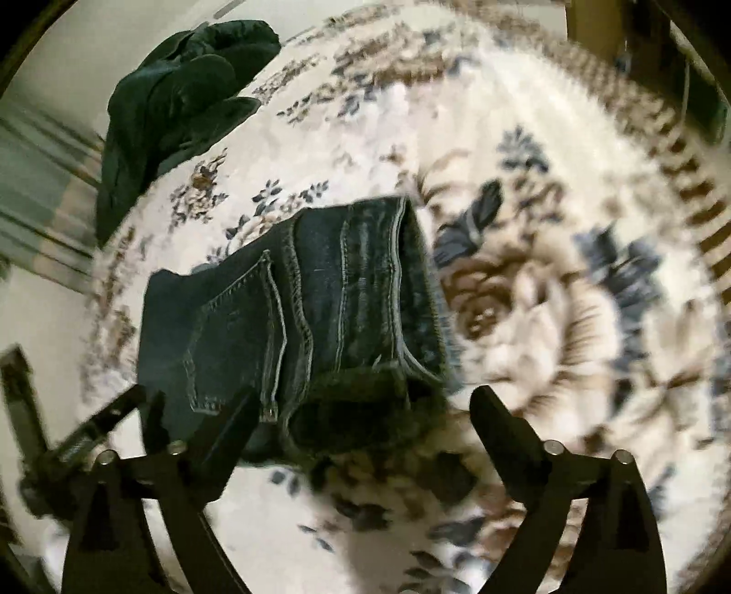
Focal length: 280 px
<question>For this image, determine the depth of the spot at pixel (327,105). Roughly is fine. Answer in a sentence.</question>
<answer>The camera depth at the spot at pixel (327,105) is 43 centimetres.</answer>
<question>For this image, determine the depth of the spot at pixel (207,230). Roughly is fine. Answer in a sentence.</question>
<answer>The camera depth at the spot at pixel (207,230) is 45 centimetres.</answer>
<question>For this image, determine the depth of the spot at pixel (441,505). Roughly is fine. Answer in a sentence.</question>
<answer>The camera depth at the spot at pixel (441,505) is 20 centimetres.</answer>
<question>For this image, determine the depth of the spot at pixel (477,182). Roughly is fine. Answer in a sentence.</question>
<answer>The camera depth at the spot at pixel (477,182) is 27 centimetres.</answer>
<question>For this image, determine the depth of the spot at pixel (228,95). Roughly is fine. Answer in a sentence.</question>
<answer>The camera depth at the spot at pixel (228,95) is 64 centimetres.</answer>
